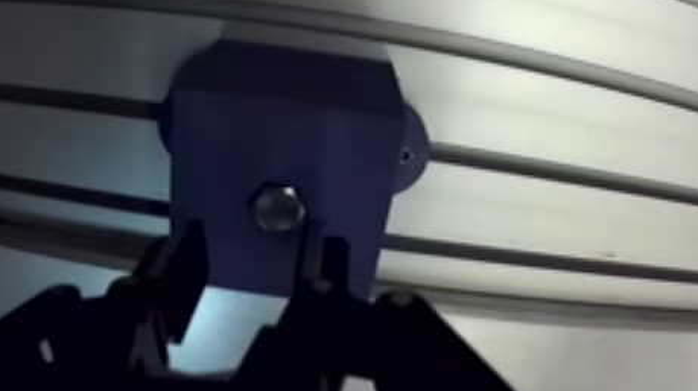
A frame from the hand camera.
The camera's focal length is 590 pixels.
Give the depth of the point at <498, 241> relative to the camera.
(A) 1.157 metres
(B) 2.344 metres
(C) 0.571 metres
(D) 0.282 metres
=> D
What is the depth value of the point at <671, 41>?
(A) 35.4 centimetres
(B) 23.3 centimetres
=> B
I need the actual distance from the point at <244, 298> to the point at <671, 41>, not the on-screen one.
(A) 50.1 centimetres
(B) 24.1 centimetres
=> B
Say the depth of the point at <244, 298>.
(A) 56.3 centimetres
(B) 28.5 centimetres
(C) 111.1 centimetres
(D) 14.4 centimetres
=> B
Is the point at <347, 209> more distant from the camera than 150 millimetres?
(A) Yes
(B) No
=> A
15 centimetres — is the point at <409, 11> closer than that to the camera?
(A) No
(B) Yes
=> A
